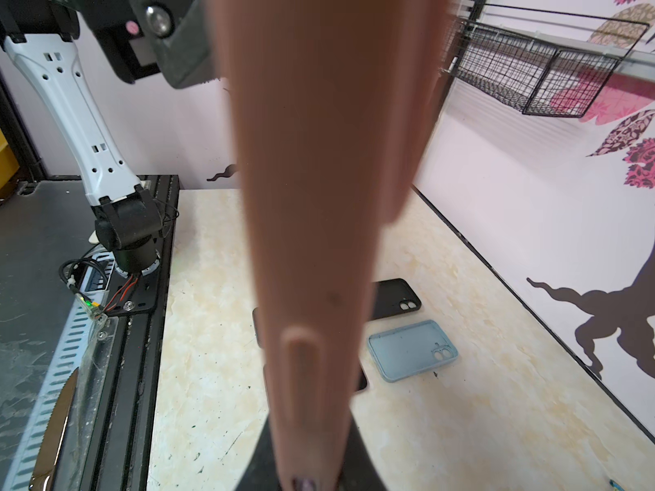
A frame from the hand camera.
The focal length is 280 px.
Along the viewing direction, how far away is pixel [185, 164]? about 27.9 inches
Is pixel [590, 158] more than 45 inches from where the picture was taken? no
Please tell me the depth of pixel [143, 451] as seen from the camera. about 12.3 inches
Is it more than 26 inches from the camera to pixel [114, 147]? no
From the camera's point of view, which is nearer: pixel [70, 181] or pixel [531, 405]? pixel [531, 405]
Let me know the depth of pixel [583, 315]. about 22.7 inches
